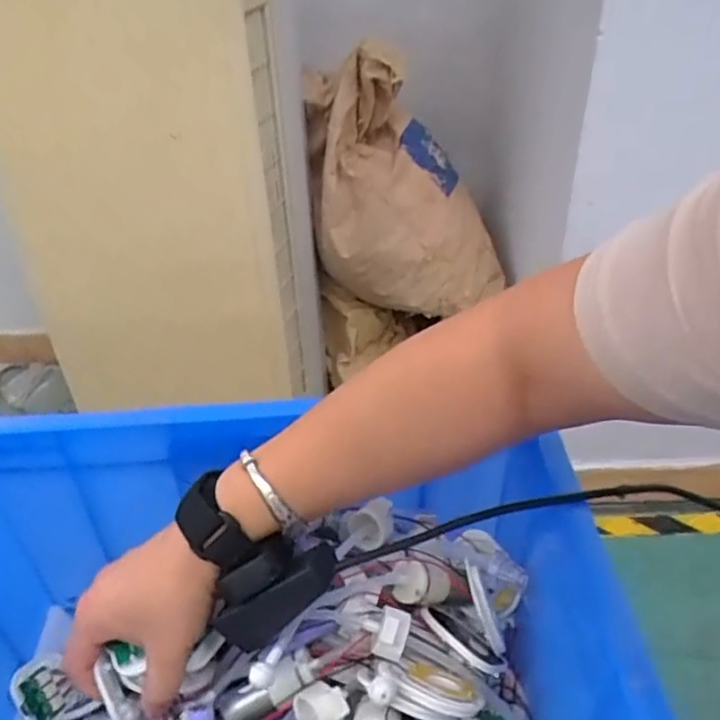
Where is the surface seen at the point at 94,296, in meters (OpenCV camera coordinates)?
(-0.502, -0.119, 1.205)

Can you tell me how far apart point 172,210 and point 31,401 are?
86.1cm

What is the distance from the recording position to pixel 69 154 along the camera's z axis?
38.83 inches

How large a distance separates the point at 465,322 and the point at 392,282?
855 mm

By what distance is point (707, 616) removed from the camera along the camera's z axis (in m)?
1.069

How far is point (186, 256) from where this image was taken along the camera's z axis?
1106 millimetres

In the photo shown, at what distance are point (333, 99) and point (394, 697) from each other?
94.2 centimetres

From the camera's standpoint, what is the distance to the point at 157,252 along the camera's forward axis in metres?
1.108

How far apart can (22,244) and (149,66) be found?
0.476 m

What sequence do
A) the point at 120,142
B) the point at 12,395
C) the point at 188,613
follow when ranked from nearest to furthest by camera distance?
the point at 188,613 → the point at 120,142 → the point at 12,395

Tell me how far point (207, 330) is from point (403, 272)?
397 mm

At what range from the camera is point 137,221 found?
3.506 feet

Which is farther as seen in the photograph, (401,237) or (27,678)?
(401,237)

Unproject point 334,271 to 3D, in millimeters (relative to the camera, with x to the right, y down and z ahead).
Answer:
(-49, -170, 1231)

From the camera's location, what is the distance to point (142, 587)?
0.345m

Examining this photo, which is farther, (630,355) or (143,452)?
(143,452)

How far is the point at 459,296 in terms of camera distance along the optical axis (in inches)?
46.02

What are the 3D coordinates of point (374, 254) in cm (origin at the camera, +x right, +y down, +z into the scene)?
(2.6, -18.8, 114.0)

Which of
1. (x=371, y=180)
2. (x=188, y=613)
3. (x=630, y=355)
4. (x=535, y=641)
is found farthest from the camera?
(x=371, y=180)

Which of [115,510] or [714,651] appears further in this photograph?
[714,651]

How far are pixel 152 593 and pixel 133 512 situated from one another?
0.495ft

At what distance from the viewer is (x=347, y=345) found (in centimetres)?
136.9

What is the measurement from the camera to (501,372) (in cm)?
30.9
